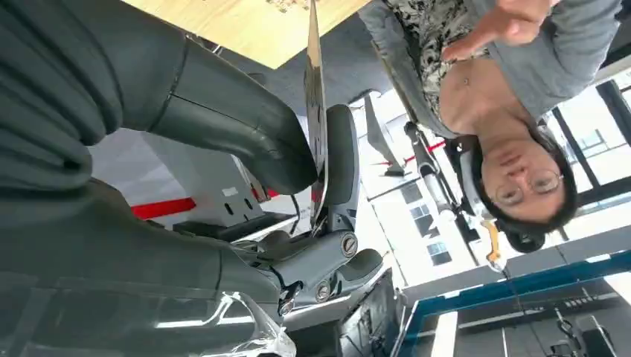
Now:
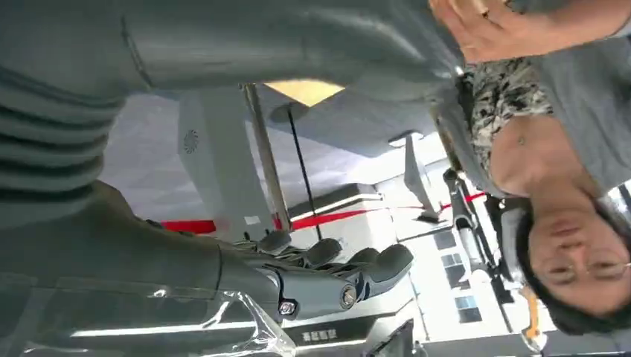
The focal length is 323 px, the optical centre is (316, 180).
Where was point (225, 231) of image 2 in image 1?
[205, 206]
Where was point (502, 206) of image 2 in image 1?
[459, 149]
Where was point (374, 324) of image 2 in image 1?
hidden
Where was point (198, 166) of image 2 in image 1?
[166, 146]
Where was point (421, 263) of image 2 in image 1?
[392, 217]
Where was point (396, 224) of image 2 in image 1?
[365, 184]
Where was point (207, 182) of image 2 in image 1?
[179, 161]
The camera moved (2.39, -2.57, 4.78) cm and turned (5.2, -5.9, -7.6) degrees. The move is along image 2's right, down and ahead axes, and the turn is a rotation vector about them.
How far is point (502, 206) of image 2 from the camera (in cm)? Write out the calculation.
In image 1: (459, 149)
Lens distortion: small
With the camera's turn undone = (459, 149) rotated by (-5.2, 5.9, 7.6) degrees = (501, 200)
Disparity in y = 200 - 206 = -6 px, too small to triangulate
Depth ≈ 161.2 cm
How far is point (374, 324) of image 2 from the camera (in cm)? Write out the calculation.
In image 1: hidden, so can't triangulate
Depth ≈ 473.1 cm
